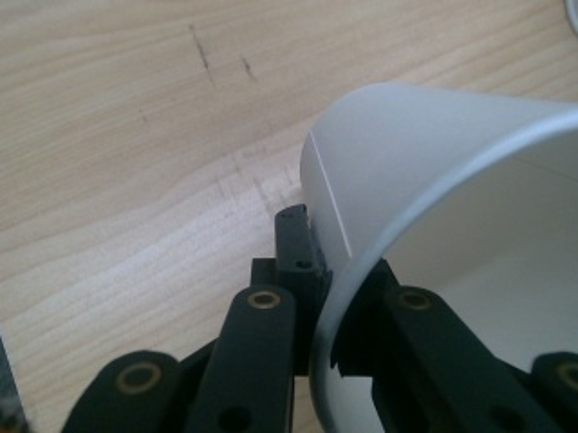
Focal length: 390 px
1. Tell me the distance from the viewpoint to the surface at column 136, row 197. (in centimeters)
About 20.2 centimeters
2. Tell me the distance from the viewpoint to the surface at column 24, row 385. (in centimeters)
About 18.1 centimeters
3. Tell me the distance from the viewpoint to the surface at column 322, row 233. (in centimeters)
About 9.5 centimeters
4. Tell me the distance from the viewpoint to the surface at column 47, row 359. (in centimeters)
About 18.4 centimeters
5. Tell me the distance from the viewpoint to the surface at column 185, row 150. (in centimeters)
About 20.8 centimeters
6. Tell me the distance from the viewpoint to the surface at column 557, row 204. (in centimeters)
About 13.1 centimeters
